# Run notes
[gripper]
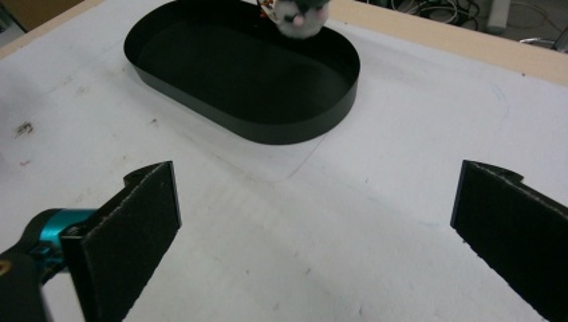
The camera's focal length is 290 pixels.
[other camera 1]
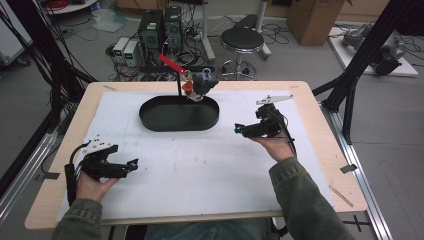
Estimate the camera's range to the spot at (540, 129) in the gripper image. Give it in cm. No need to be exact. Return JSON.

{"estimate_cm": 25}

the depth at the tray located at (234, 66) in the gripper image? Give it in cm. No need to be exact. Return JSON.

{"estimate_cm": 34}

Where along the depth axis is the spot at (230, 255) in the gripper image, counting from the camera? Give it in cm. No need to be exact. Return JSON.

{"estimate_cm": 22}

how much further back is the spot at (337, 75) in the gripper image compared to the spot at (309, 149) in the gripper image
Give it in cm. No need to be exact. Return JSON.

{"estimate_cm": 5}

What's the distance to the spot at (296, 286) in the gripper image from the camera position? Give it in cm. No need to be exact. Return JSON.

{"estimate_cm": 20}

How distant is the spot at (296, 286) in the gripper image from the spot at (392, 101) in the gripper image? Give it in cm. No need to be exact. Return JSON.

{"estimate_cm": 20}

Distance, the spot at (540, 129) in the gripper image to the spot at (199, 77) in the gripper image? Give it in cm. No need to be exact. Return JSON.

{"estimate_cm": 34}

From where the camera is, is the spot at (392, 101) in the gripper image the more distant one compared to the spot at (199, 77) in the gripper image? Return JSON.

{"estimate": false}

